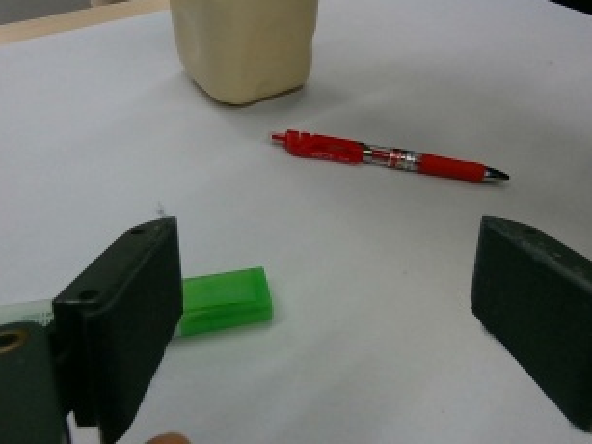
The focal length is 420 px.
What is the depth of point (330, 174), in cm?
25.7
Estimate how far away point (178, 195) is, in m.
0.237
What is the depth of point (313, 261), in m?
0.210
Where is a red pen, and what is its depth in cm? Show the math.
Position in the image: (307, 145)
Endpoints: (273, 139), (505, 179)
Size in the image = √((505 − 273)² + (179 − 139)²) = 235 px
True size ≈ 14.5 cm
Depth = focal length × true size ÷ size in the image = 420 × 14.5 ÷ 235 = 25.9 cm
